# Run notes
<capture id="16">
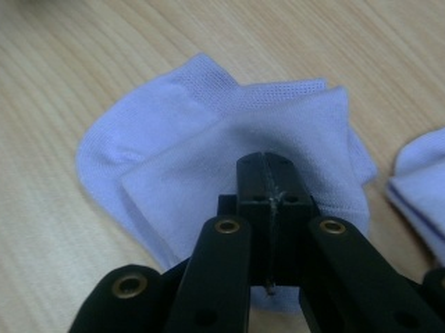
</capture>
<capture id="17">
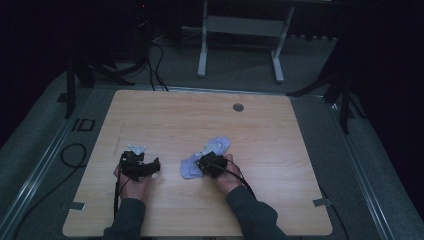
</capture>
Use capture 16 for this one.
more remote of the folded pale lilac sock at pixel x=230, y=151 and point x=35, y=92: point x=35, y=92
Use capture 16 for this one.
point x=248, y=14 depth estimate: 152 millimeters
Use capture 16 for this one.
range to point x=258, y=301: 84 millimeters
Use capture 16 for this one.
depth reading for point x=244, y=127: 96 millimeters
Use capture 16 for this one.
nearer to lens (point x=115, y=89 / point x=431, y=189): point x=431, y=189
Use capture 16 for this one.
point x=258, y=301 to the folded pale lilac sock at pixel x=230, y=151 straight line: 46 millimeters
